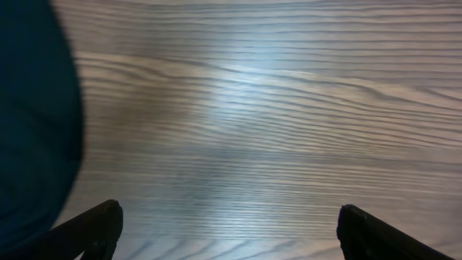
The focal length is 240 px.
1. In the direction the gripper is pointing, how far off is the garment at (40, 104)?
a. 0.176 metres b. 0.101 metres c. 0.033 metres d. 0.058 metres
b. 0.101 metres
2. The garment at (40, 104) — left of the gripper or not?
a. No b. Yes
b. Yes
